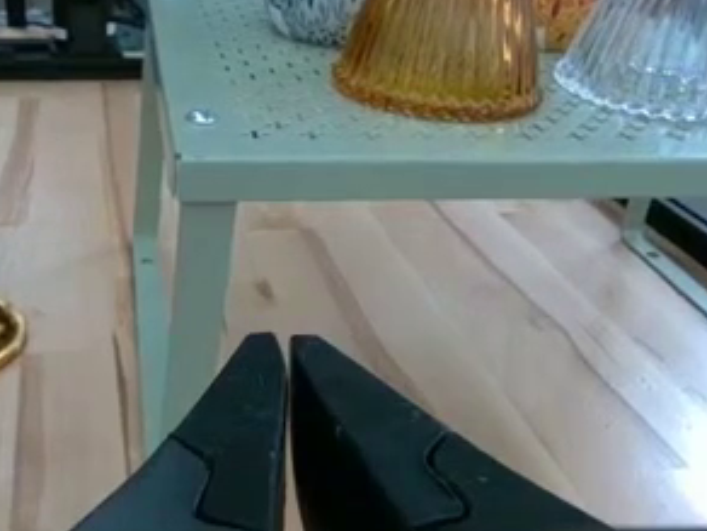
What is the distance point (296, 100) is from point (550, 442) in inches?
7.77

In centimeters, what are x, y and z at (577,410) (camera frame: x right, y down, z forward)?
(10.0, 6.6, 38.1)

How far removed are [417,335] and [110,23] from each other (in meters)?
0.469

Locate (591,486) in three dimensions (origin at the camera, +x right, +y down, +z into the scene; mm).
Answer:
(94, 89, 338)

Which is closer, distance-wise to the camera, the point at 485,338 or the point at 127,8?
the point at 485,338

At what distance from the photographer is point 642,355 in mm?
428

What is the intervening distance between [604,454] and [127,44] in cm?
55.4

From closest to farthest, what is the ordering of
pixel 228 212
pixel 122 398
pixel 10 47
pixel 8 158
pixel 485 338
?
pixel 228 212
pixel 122 398
pixel 485 338
pixel 8 158
pixel 10 47

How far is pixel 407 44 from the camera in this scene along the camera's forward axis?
0.797 ft

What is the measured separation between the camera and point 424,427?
79 millimetres

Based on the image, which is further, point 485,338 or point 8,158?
point 8,158

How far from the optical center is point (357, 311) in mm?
423

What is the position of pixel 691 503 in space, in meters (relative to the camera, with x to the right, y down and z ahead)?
(0.132, 0.094, 0.340)

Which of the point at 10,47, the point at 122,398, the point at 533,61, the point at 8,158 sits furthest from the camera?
the point at 10,47

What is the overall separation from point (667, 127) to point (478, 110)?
0.062 m

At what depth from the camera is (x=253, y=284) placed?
1.416 feet

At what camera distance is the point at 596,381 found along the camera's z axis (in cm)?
40.2

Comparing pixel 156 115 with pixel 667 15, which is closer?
pixel 667 15

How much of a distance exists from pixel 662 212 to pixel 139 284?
35.7 centimetres

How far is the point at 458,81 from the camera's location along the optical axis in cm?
24.1

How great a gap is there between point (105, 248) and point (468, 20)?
27.8 cm

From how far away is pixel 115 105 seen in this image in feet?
2.113

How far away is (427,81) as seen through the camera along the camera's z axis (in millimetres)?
242
